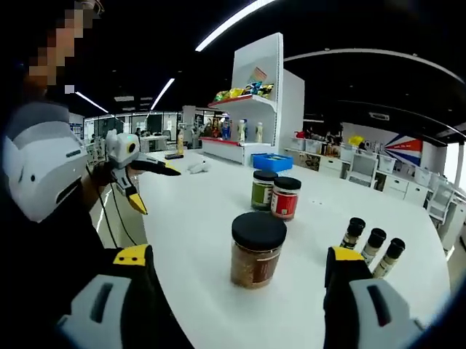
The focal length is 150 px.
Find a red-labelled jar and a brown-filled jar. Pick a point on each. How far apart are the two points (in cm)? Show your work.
Red-labelled jar: at (287, 187), depth: about 42.1 cm
Brown-filled jar: at (259, 233), depth: about 20.7 cm
Offset in the image plane: about 11.5 cm
Depth offset = 42.1 - 20.7 = 21.4 cm
Straight-line distance = sqrt(offset in the image plane^2 + depth offset^2) = sqrt(11.5^2 + 21.4^2) = 24.3 cm
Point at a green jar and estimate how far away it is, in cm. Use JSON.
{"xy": [263, 182], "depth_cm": 48.4}
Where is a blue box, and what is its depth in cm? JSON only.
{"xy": [275, 163], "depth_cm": 99.9}
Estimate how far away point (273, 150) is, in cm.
131.8
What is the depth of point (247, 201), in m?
0.58
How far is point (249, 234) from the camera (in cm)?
20.3
